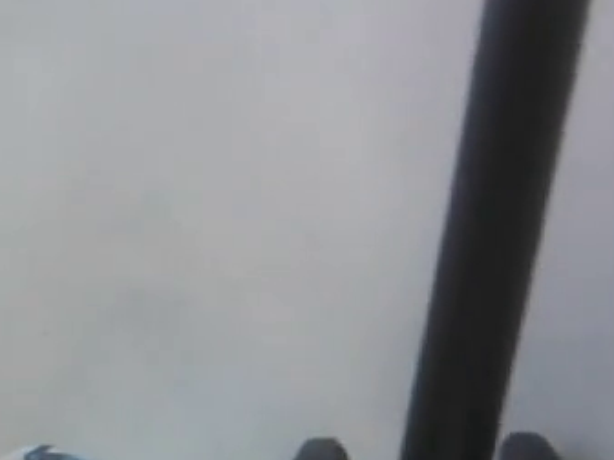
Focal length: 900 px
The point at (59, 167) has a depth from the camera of 7 inches.
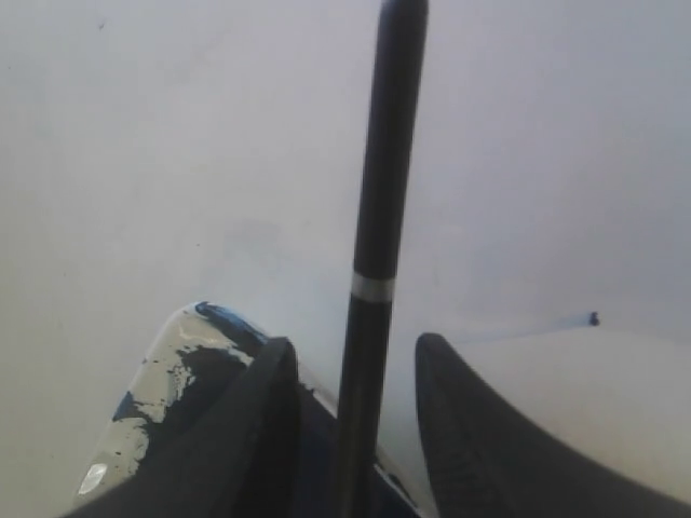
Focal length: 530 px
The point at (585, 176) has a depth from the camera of 4 inches.
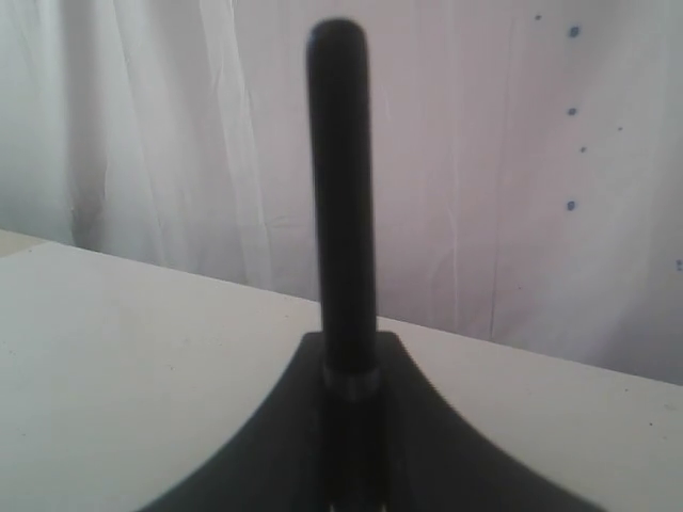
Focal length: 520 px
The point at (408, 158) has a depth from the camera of 27 inches.
